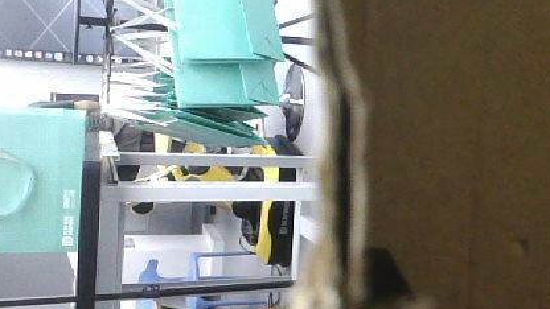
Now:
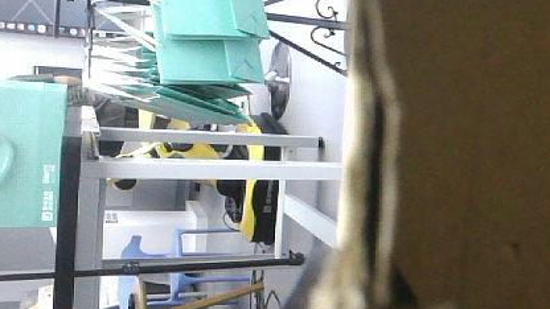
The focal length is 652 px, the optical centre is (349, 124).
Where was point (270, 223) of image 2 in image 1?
[286, 245]
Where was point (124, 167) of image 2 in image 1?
[142, 191]
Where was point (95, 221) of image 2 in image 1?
[115, 244]
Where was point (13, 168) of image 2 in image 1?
[34, 193]
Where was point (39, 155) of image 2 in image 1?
[59, 180]
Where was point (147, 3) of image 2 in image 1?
[164, 29]
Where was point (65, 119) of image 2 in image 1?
[85, 144]
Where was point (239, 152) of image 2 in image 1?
[255, 174]
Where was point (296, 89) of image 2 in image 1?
[310, 110]
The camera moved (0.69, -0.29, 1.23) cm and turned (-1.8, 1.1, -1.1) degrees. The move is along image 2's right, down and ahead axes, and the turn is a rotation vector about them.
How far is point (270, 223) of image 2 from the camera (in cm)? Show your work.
In image 1: (286, 245)
Lens distortion: small
With the camera's turn undone = (286, 245) rotated by (1.8, -1.1, 1.1) degrees = (272, 223)
Shift in x = 272 − 270 = 2 px, too small to triangulate
Depth ≈ 342.7 cm
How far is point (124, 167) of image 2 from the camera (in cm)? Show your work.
In image 1: (142, 191)
Lens distortion: small
With the camera's turn undone = (142, 191) rotated by (1.8, -1.1, 1.1) degrees = (128, 167)
Shift in x = 128 − 124 = 4 px, too small to triangulate
Depth ≈ 177.9 cm
